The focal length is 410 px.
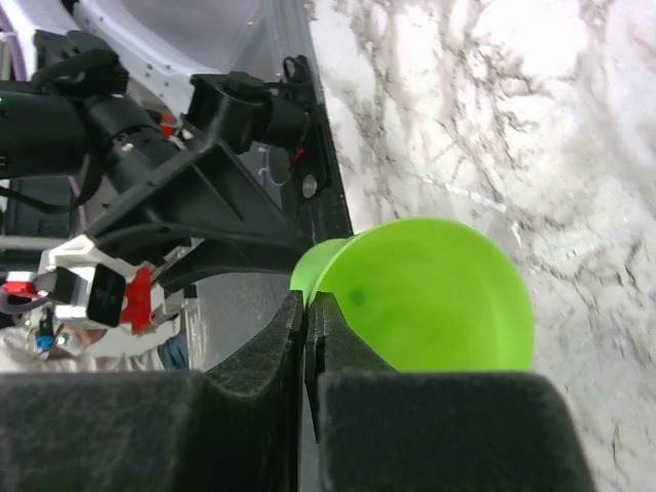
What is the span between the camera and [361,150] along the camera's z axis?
446 mm

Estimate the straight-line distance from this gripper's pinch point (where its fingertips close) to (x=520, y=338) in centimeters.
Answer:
9.0

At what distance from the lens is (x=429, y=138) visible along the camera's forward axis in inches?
14.55

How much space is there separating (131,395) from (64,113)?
305 mm

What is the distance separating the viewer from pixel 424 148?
0.375m

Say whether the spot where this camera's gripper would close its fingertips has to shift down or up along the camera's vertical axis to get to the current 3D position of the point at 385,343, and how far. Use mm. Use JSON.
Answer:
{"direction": "down", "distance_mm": 26}

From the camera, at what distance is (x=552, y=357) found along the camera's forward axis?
0.276 meters

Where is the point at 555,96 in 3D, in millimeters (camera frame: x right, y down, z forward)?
(159, -107, 282)

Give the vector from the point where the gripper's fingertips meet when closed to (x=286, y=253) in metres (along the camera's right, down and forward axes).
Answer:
(-0.025, -0.014, 0.143)

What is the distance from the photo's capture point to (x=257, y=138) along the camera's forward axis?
1.609ft

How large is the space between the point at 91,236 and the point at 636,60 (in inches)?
13.52

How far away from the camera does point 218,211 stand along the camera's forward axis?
0.814 feet

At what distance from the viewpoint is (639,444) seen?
0.773 ft

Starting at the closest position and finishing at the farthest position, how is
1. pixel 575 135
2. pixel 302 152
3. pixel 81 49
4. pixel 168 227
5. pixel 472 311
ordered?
pixel 472 311
pixel 168 227
pixel 575 135
pixel 81 49
pixel 302 152

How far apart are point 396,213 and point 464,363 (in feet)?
0.785

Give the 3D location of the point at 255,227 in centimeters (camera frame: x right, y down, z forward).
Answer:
(-4.5, -1.3, 24.5)

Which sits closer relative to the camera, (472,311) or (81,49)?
(472,311)

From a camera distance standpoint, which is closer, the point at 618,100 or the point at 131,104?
the point at 618,100

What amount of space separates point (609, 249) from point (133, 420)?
292 mm

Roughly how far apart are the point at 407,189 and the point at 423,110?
74mm

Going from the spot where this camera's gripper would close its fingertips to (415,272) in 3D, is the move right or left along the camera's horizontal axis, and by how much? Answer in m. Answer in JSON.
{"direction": "right", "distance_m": 0.045}

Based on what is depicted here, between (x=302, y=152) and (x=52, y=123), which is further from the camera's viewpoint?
(x=302, y=152)

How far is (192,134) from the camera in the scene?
455mm

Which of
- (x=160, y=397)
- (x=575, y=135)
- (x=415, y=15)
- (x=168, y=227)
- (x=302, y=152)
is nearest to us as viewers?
(x=160, y=397)

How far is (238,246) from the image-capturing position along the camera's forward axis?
0.996 feet

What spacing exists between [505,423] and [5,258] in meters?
2.340

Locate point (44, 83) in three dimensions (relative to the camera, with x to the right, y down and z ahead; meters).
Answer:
(-0.206, -0.118, 0.287)
